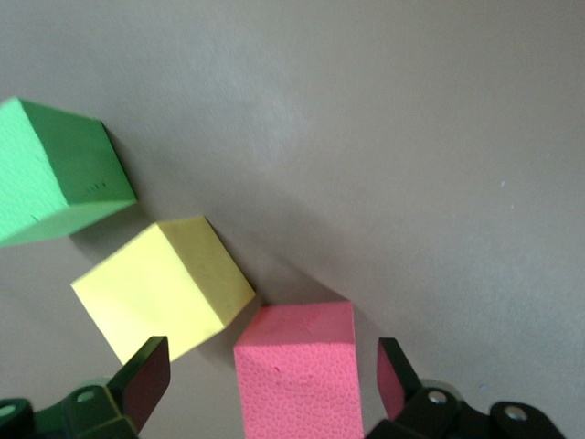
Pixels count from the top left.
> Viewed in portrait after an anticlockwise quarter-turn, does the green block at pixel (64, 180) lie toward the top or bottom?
bottom
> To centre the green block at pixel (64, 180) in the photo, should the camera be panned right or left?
left
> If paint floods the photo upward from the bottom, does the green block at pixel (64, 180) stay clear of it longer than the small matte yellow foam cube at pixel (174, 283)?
yes
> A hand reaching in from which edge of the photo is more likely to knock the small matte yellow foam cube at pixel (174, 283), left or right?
left
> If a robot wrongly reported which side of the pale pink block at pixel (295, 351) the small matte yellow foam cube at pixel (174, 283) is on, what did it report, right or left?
right
